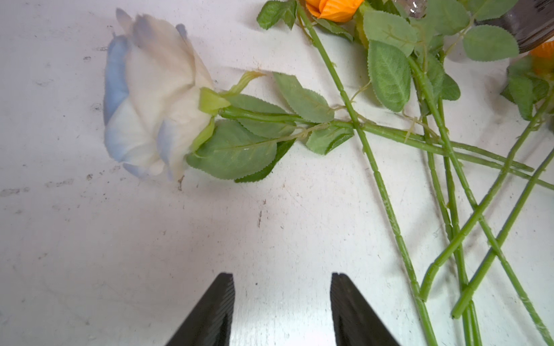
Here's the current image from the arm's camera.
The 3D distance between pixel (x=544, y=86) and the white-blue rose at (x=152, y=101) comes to 41.0 cm.
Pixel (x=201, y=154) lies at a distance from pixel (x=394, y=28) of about 17.2 cm.
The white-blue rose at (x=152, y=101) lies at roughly 9.4 cm from the camera.
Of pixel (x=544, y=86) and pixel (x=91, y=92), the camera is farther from pixel (x=544, y=86).
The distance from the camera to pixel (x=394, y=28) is 17.0 cm.
